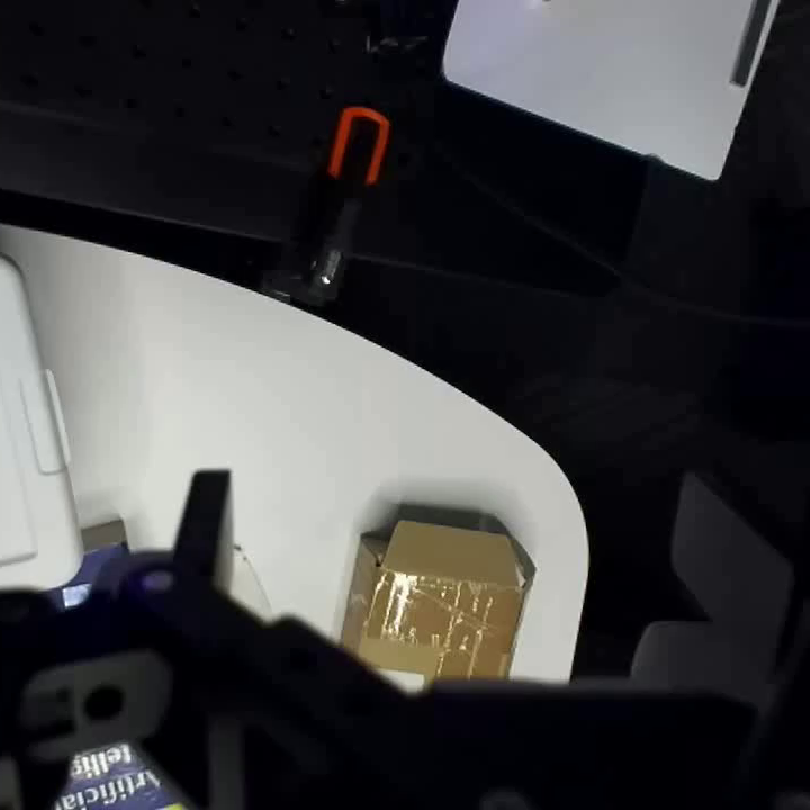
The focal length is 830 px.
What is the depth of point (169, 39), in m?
0.490
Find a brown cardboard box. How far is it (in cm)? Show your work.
Location: (438, 577)
Endpoints: (350, 591), (519, 621)
Span in the image = √((519 - 350)² + (621 - 591)²) = 172 px
Physical span ≈ 13.9 cm
Distance from the camera = focal length · physical span / span in the image = 830 · 13.9 / 172 = 67.1 cm
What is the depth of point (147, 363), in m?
0.614
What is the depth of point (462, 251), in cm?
57.8
